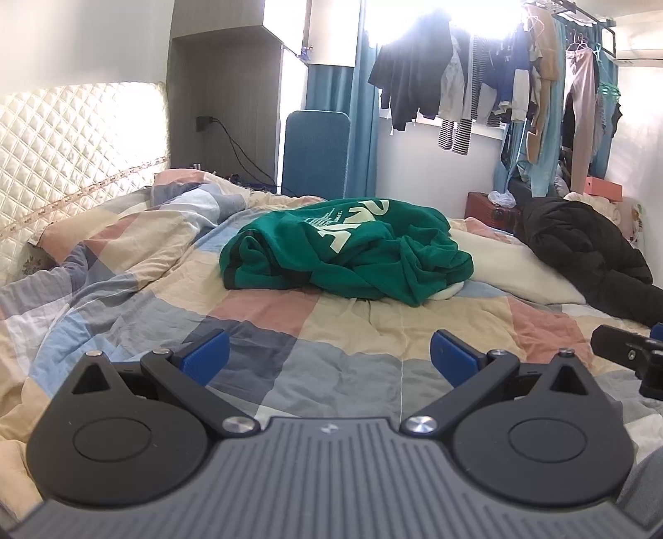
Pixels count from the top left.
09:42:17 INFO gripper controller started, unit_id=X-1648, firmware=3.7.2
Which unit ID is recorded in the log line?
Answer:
X-1648
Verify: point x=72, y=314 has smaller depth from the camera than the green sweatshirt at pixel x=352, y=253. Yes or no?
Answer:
Yes.
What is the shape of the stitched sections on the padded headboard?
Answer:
Diamond-shaped
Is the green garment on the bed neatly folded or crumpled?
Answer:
The green garment is crumpled in a heap.
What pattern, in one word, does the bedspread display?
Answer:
Checked
